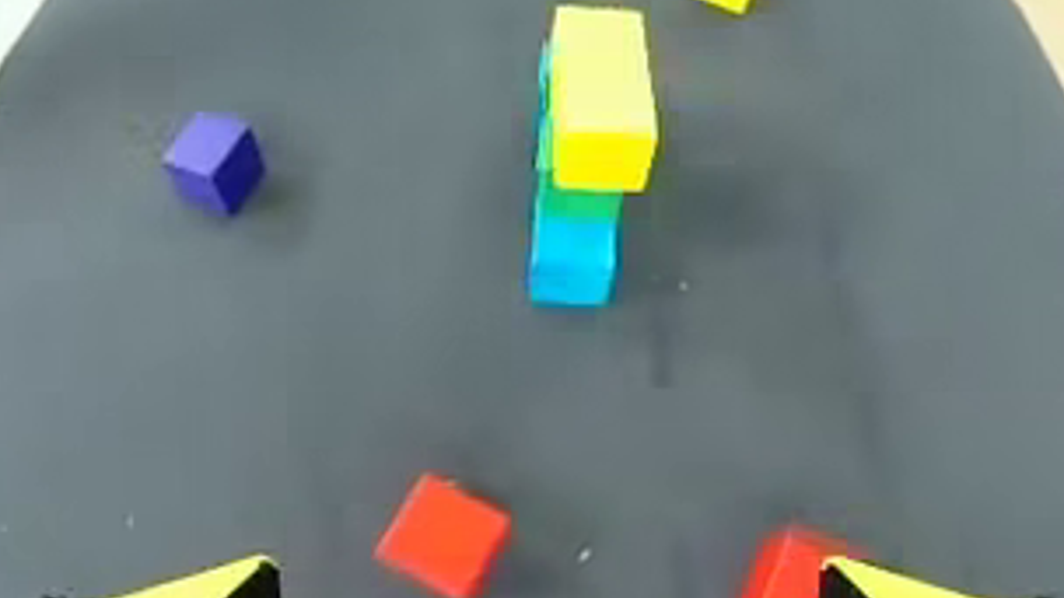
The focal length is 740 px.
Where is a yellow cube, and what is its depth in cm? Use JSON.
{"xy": [603, 71], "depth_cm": 23.0}
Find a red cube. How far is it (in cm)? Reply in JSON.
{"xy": [439, 543], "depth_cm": 21.4}
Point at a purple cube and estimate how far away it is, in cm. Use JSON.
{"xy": [215, 162], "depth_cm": 27.4}
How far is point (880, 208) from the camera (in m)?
0.330
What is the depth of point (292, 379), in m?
0.266
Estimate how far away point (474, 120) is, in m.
0.333
